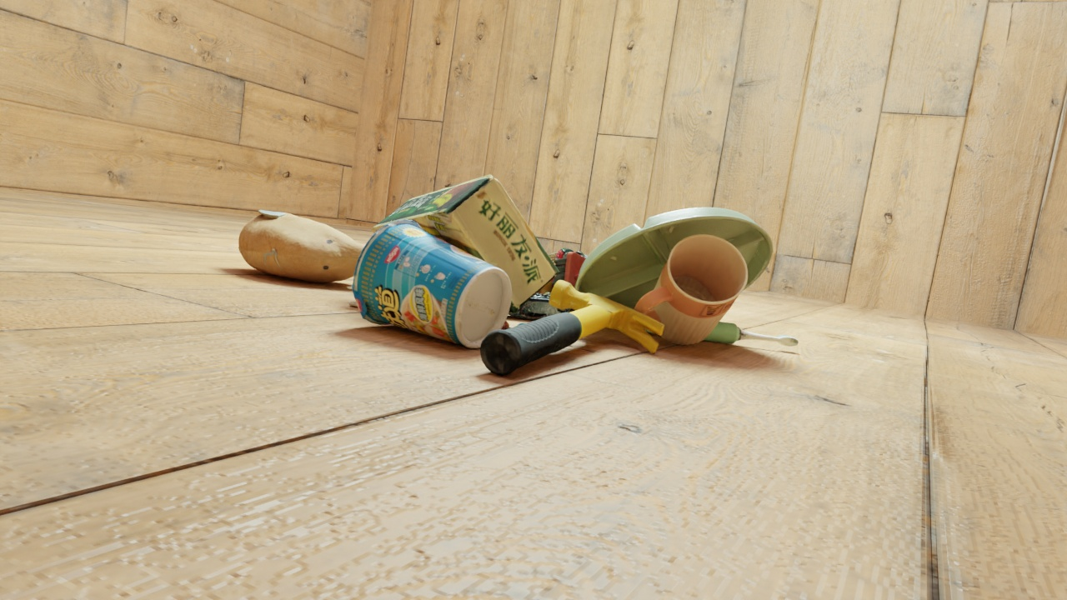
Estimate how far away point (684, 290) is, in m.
0.776
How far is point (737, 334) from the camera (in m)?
0.908
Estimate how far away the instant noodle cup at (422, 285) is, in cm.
65.5
